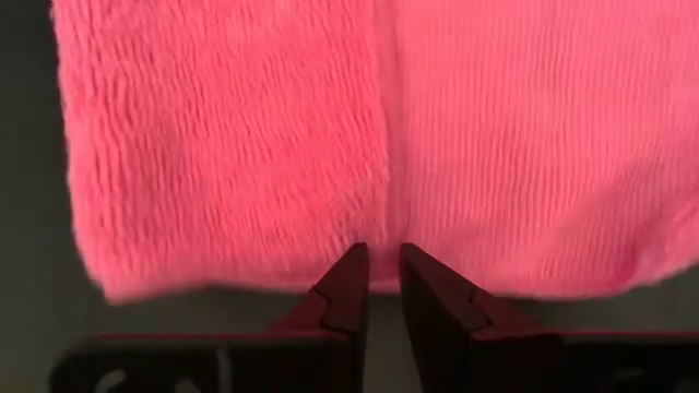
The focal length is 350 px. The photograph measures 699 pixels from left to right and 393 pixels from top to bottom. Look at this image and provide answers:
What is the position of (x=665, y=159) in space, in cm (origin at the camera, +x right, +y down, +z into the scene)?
(9.8, -1.3, 10.9)

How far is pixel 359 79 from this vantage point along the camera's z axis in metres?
0.103

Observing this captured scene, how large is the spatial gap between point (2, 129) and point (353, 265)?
12.4 cm

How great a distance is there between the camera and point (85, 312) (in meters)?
0.121

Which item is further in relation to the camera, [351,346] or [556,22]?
[556,22]

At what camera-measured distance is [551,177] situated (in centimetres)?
10.8

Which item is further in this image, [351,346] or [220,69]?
[220,69]

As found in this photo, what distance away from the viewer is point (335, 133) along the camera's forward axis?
0.337 ft

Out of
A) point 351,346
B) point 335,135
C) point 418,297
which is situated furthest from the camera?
point 335,135

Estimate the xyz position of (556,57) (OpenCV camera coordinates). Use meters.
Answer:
(0.063, -0.044, 0.107)

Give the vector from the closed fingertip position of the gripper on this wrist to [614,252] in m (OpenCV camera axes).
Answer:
(0.074, -0.002, 0.002)

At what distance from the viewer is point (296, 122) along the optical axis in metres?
0.103

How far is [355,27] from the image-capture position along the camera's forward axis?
0.334ft

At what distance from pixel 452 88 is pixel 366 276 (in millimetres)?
63

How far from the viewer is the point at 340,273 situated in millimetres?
83

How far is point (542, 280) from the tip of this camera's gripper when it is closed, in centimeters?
5.0

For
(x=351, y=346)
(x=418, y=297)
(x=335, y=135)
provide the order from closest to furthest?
(x=351, y=346) < (x=418, y=297) < (x=335, y=135)

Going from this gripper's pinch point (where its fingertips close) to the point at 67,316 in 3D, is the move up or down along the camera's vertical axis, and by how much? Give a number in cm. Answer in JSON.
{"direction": "down", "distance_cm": 2.1}

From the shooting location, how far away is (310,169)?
0.339 ft

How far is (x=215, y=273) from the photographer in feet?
0.347

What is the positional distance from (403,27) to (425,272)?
0.234 feet

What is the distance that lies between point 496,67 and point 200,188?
0.096 m

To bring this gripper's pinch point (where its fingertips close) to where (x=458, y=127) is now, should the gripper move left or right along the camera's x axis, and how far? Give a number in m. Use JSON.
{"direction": "right", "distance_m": 0.022}

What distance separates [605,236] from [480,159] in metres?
0.048

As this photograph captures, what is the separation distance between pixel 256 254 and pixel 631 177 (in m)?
0.118

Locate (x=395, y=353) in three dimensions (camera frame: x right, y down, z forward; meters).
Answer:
(0.015, 0.054, 0.123)

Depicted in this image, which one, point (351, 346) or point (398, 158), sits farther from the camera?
point (398, 158)
